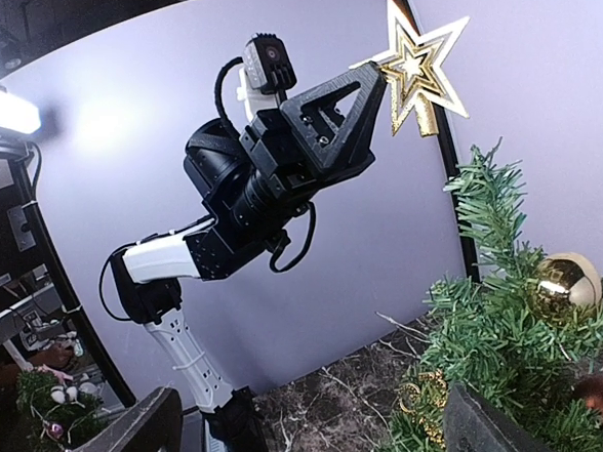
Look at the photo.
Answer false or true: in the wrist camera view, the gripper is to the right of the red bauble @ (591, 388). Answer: False.
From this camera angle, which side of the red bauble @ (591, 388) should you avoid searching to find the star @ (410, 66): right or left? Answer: Right.
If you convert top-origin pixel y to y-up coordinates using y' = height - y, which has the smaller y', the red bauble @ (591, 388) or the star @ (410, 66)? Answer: The red bauble.
